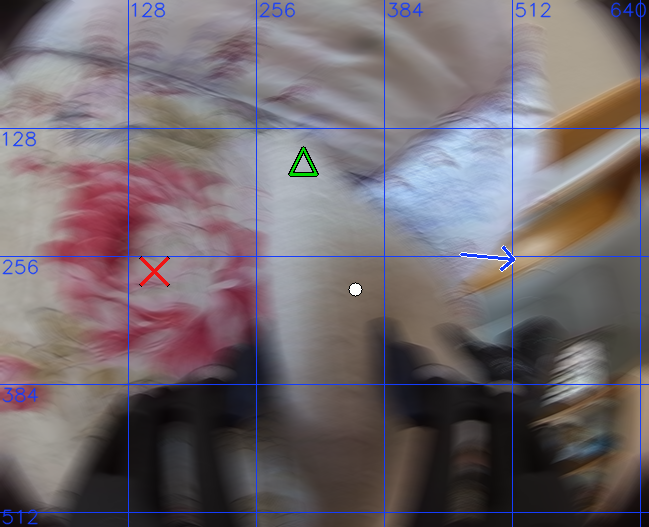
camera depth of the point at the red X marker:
8.8 cm.
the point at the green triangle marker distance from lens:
13.8 cm.
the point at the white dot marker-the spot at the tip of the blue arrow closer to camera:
The point at the white dot marker.
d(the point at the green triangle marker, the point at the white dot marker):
8.2 cm.
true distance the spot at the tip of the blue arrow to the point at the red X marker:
188.5 cm.
